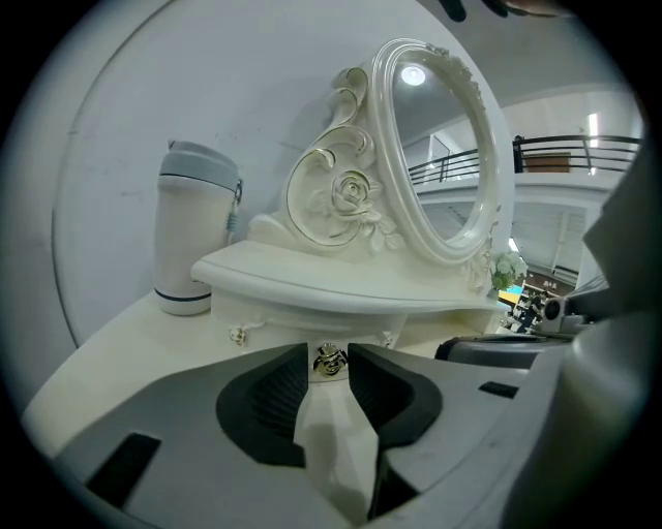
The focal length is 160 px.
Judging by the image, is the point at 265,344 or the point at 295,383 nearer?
the point at 295,383

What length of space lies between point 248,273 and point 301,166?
0.542ft

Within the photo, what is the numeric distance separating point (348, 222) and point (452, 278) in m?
0.336

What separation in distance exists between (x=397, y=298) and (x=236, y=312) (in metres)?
0.114

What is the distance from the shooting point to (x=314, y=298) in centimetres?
8.5

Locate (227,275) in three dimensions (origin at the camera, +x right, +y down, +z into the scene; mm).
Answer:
(-55, 6, 74)

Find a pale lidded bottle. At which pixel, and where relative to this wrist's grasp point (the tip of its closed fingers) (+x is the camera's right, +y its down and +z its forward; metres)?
(194, 229), offset (-0.143, -0.088, 0.015)

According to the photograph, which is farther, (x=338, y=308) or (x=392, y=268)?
(x=392, y=268)

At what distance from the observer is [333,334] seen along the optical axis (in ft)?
0.354

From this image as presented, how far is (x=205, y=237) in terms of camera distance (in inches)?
5.39

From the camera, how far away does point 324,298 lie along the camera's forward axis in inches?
3.40

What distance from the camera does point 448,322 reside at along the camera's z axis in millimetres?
323

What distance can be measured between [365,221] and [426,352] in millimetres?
230

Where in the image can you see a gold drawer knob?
(329, 360)

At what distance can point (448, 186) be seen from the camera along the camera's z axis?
108.79 inches

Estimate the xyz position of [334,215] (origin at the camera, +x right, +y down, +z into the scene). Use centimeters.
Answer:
(0.6, -6.8, 21.0)

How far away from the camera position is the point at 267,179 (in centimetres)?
22.0

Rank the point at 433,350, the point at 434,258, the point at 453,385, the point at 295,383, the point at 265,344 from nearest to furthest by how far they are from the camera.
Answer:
the point at 453,385 < the point at 295,383 < the point at 265,344 < the point at 433,350 < the point at 434,258

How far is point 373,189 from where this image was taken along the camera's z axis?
0.730 feet
